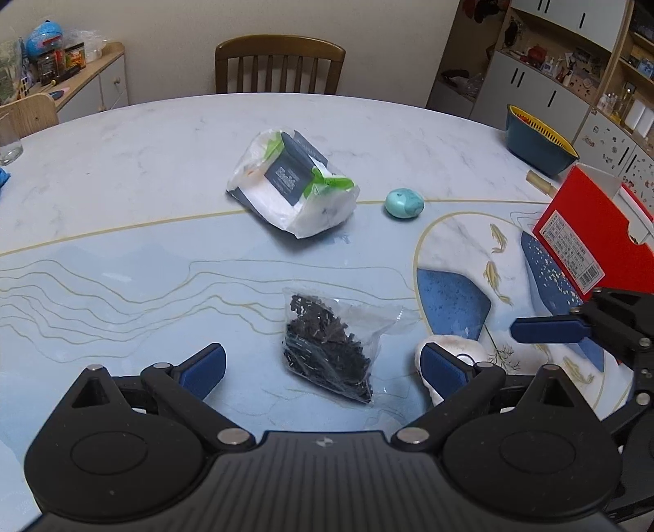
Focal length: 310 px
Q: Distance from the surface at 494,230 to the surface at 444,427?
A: 0.303 meters or so.
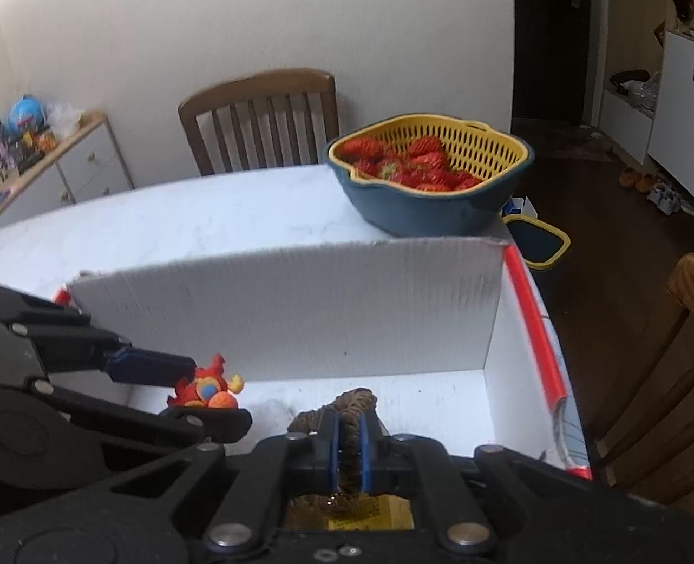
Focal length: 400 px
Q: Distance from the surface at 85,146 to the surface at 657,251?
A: 2.256 meters or so.
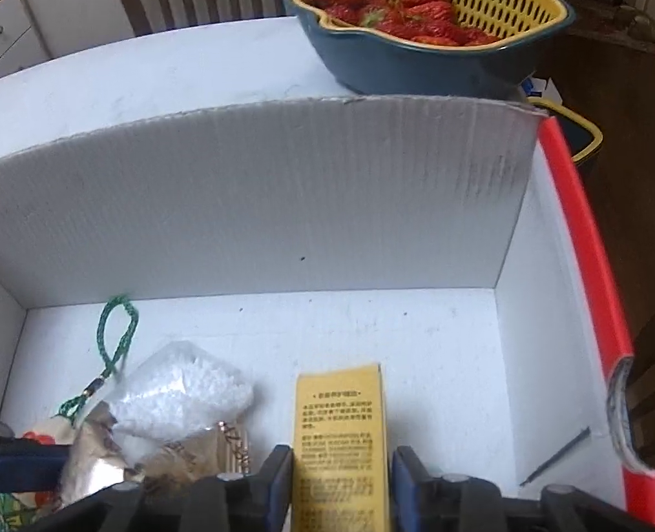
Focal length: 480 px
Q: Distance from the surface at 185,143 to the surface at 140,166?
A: 0.023 meters or so.
